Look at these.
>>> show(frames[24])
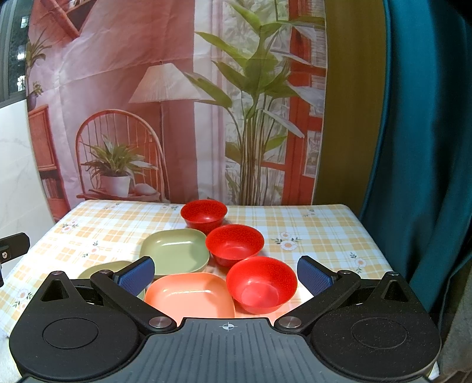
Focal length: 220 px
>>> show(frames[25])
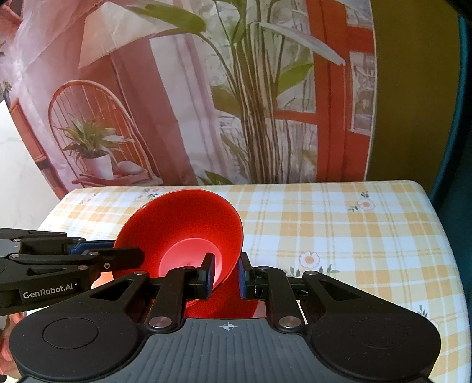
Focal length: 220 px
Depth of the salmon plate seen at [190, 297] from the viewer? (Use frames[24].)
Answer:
373 mm
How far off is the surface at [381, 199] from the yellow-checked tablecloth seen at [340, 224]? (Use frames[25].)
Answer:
108 mm
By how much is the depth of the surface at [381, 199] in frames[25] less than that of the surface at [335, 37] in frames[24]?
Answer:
146 mm
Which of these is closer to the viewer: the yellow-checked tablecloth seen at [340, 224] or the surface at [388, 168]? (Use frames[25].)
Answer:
the yellow-checked tablecloth seen at [340, 224]
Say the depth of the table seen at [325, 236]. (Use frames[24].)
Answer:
533 mm
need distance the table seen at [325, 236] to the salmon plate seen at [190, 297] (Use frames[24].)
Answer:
370 mm
